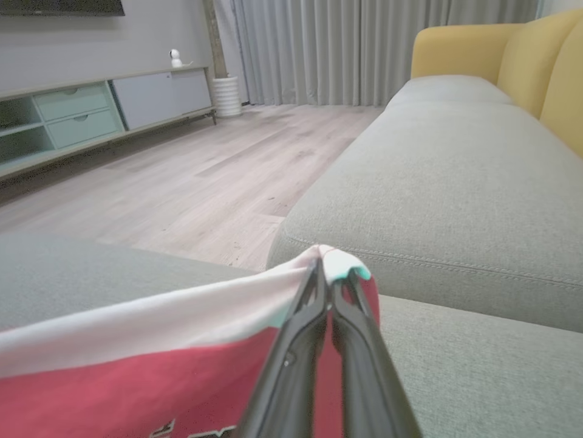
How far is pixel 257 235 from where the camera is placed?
3.654 feet

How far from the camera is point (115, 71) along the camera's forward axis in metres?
2.360

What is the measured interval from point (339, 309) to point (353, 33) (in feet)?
11.785

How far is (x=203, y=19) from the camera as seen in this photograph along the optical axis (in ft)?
9.996

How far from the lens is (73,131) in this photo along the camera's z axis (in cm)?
189.6

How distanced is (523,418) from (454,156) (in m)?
0.511

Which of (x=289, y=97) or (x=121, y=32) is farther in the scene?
(x=289, y=97)

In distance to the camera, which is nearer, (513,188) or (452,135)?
(513,188)

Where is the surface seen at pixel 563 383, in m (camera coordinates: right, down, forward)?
(0.174, 0.105, 0.161)

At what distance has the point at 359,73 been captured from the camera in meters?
3.221

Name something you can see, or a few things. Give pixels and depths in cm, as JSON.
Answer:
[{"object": "grey seat cushion", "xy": [472, 182], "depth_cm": 45.2}, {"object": "low cabinet", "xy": [59, 115], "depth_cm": 181.9}]

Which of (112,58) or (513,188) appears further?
(112,58)

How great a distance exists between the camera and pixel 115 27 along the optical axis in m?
2.327

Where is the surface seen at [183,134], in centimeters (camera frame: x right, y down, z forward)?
(-90.8, -71.6, 273.1)

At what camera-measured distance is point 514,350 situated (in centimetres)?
19.1

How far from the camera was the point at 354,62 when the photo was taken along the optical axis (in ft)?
10.454

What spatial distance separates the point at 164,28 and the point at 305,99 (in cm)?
151.9

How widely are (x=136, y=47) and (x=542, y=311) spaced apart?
298.0cm
